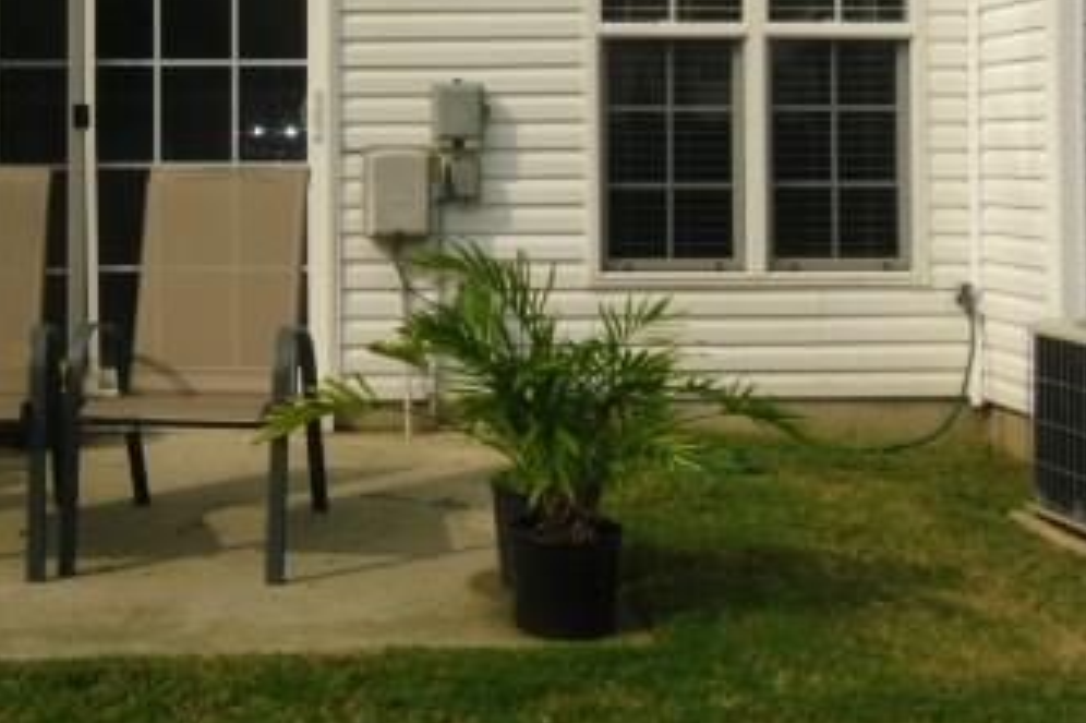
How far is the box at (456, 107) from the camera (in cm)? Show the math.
Opposite edges: (458, 78), (458, 144)
Actual size ~ 23.9 cm
Apparent size = 144 - 78 = 66 px
Focal length ~ 1630 px
Distance from the camera = focal length * actual size / apparent size = 1630 * 23.9 / 66 = 590.3 cm
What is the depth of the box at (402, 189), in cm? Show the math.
Opposite edges: (398, 147), (398, 242)
Actual size ~ 34.5 cm
Apparent size = 242 - 147 = 95 px
Distance from the camera = focal length * actual size / apparent size = 1630 * 34.5 / 95 = 591.9 cm
